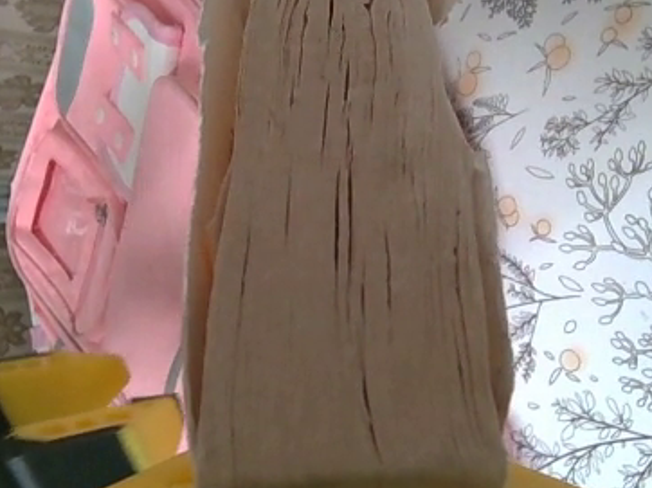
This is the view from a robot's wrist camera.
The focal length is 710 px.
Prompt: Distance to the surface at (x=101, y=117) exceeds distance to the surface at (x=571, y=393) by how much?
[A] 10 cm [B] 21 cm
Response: B

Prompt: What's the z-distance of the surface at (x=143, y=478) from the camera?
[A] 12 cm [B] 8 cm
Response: B

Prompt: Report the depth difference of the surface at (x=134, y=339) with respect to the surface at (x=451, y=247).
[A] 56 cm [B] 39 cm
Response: B

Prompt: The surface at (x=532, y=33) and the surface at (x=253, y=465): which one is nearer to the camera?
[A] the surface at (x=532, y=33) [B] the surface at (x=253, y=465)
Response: B

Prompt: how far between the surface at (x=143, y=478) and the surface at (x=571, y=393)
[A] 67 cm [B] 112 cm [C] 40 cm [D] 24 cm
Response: D

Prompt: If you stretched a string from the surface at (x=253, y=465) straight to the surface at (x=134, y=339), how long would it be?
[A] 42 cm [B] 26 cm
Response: A

